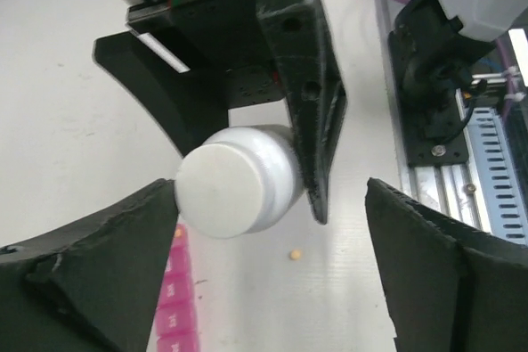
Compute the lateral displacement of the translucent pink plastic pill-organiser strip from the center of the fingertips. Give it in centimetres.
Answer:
10 to the left
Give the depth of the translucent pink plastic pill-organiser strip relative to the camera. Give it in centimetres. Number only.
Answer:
36
